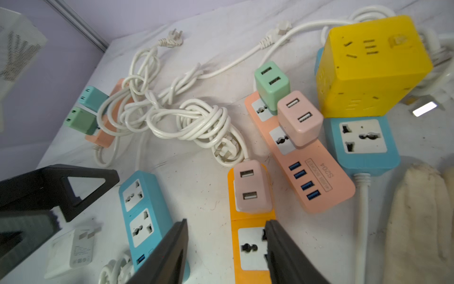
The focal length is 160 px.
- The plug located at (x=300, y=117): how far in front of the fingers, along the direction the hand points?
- Approximately 7.7 cm.
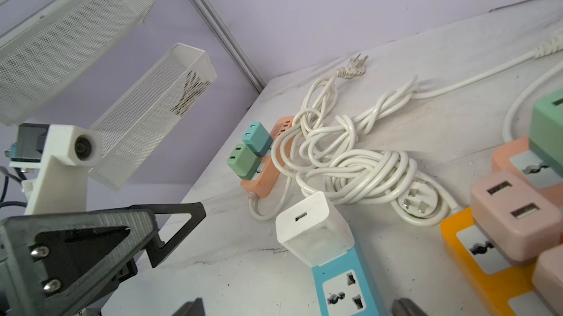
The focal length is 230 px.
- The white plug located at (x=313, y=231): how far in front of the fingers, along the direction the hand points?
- Approximately 9.9 cm.
